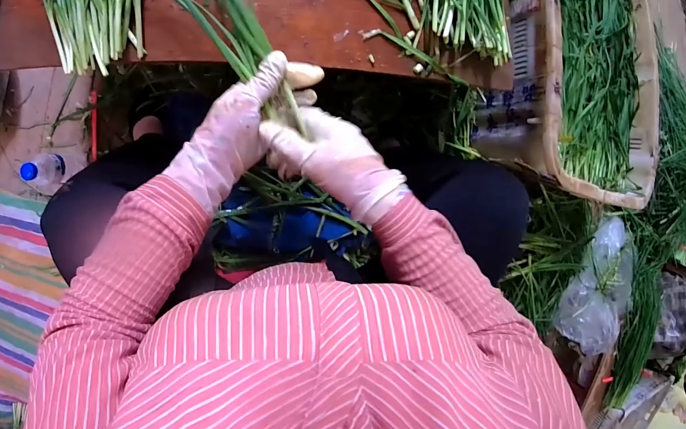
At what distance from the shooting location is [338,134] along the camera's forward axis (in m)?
0.324

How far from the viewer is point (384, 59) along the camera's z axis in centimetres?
43.1

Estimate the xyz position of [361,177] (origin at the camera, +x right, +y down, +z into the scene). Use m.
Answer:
(0.016, -0.031, 0.308)

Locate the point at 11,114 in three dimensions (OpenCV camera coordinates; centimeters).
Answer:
(-79.7, -22.2, 58.5)

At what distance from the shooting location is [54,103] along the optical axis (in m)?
0.610

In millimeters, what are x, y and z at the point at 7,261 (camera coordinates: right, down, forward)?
(-903, 175, 681)

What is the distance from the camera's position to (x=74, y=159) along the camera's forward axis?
2.150ft

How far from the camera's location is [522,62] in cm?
60.2

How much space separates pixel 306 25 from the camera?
1.305ft

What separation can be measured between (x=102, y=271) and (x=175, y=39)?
28.7 cm

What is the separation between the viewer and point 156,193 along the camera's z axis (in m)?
0.278

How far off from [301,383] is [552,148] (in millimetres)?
526

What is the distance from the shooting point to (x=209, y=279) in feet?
1.334

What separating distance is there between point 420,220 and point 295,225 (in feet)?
1.236

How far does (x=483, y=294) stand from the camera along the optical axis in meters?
0.326
